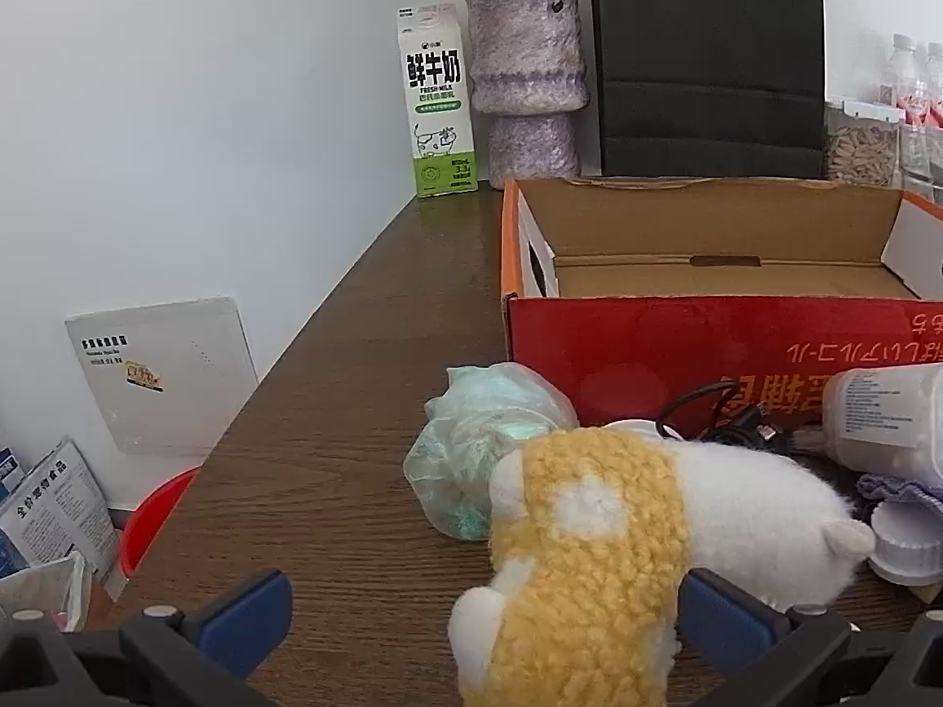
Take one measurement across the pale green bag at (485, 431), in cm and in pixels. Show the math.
Real size ≈ 6.7 cm
Opposite edges: (423, 511), (532, 372)
Size in the image = sqrt((532 - 423)^2 + (511 - 372)^2) = 177 px
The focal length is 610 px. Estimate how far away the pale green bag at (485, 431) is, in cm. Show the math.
Distance from the camera = focal length * real size / size in the image = 610 * 6.7 / 177 = 23.1 cm
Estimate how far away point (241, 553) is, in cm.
24.1
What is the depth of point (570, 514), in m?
0.163
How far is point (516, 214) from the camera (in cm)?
36.3
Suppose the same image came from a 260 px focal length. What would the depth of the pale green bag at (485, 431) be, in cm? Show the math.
Distance from the camera = focal length * real size / size in the image = 260 * 6.7 / 177 = 9.8 cm
